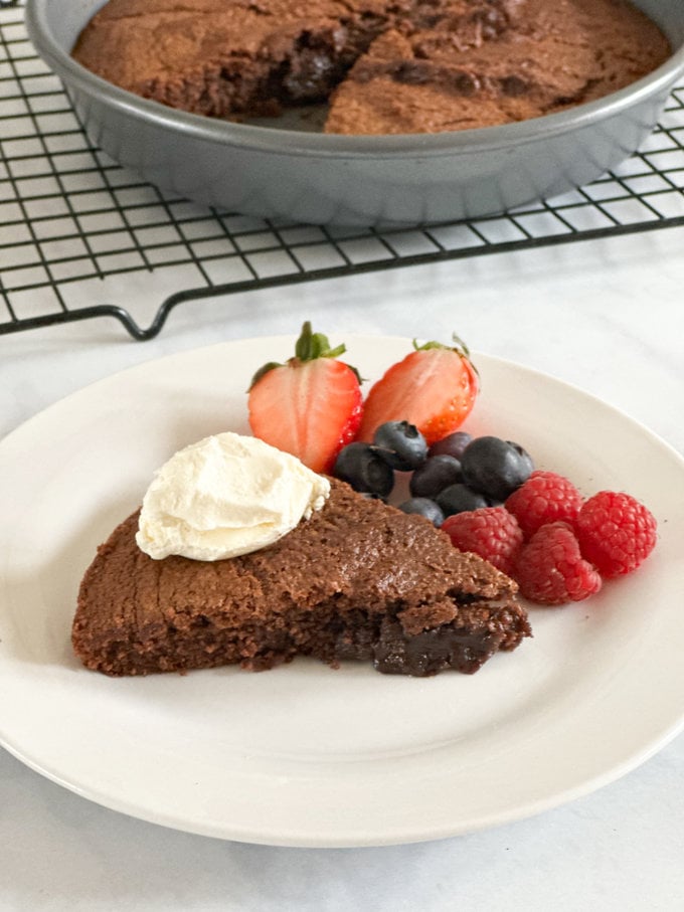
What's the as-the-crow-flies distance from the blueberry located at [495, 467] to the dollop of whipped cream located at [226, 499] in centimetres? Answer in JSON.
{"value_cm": 7.1}
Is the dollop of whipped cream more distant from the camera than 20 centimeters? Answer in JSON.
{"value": true}
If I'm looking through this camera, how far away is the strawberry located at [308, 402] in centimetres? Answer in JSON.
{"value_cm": 44.0}
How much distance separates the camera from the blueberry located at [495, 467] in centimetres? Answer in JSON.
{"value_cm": 42.4}
